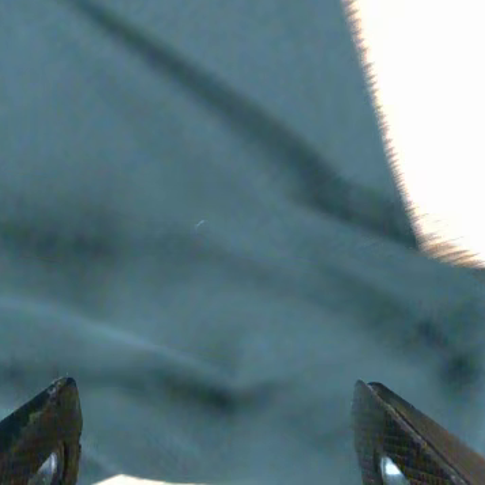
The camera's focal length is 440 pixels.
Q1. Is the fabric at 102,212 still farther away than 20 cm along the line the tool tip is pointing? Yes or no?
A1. no

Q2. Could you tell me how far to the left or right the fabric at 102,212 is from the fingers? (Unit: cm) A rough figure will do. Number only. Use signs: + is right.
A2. -5

